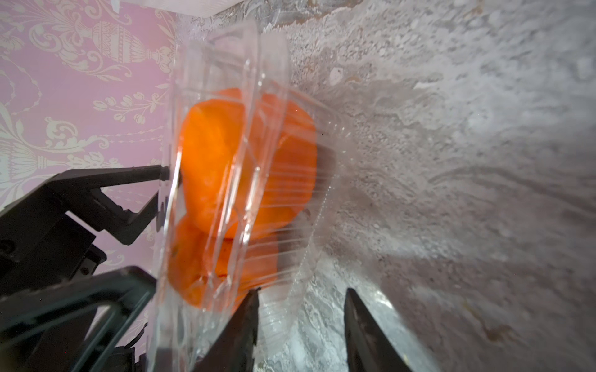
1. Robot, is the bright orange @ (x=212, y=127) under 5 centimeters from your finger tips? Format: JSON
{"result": false}
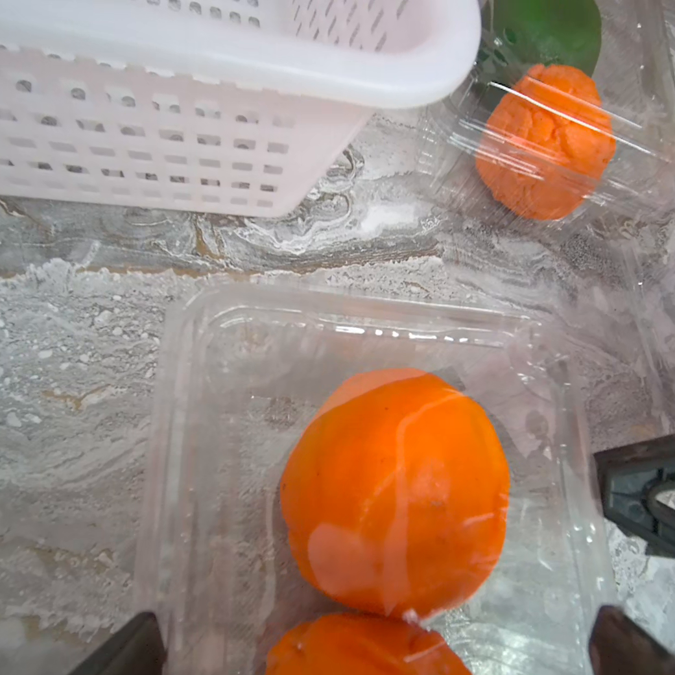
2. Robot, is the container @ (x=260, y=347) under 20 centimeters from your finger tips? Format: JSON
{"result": true}
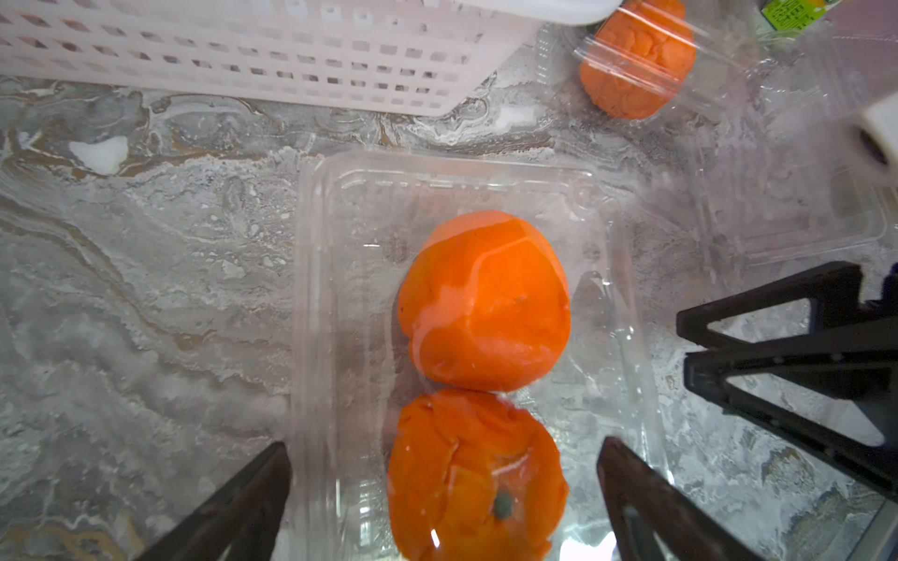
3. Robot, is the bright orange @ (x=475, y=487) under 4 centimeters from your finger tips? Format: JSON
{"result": true}
